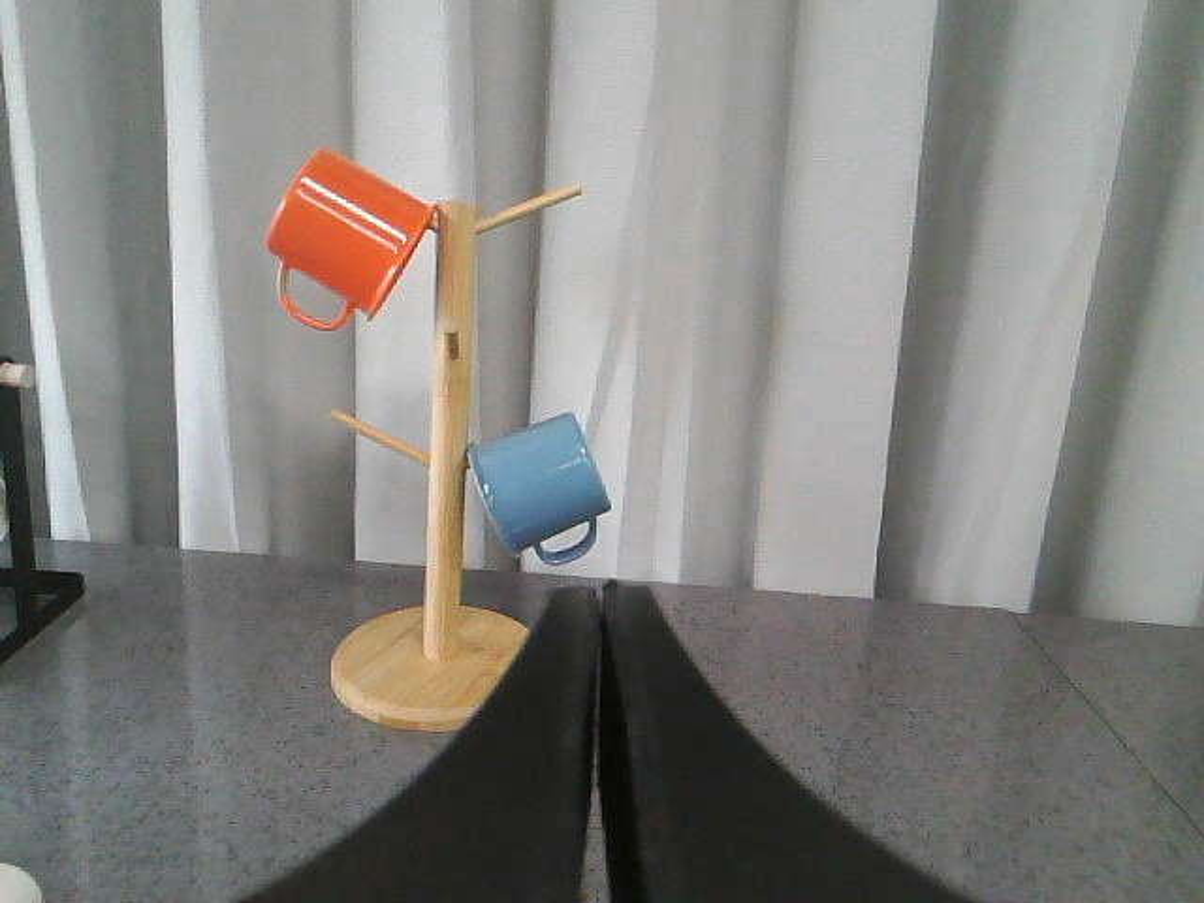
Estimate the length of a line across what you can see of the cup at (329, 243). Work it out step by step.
Real size ≈ 6.8 cm
Opposite edges: (277, 214), (396, 280)
Size in the image = √((396 - 277)² + (280 - 214)²) = 136 px
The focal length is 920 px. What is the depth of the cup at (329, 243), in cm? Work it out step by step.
Distance = focal length × real size / size in the image = 920 × 6.8 / 136 = 46.0 cm
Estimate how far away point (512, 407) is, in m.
0.730
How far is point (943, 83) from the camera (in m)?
0.642
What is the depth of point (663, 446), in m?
0.708
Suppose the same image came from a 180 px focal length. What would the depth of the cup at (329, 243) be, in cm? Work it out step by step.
Distance = focal length × real size / size in the image = 180 × 6.8 / 136 = 9.0 cm
